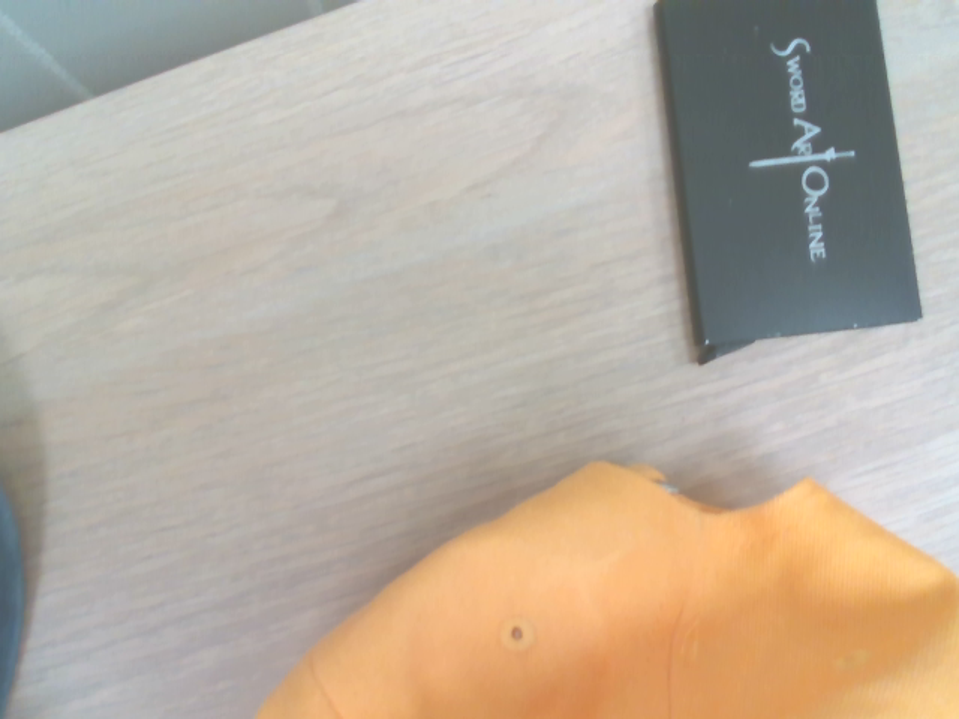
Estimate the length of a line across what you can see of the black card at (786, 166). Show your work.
Actual size: about 5.9 cm
Edge pixels: (675, 182), (897, 152)
Size in the image = sqrt((897 - 675)^2 + (182 - 152)^2) = 224 px
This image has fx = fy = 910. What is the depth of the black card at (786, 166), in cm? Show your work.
Distance from the camera = focal length * actual size / size in the image = 910 * 5.9 / 224 = 24.0 cm
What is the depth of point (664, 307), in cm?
24.1
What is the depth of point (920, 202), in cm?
24.5
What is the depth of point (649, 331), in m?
0.241
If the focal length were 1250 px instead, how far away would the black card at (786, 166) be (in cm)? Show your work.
Distance from the camera = focal length * actual size / size in the image = 1250 * 5.9 / 224 = 32.9 cm
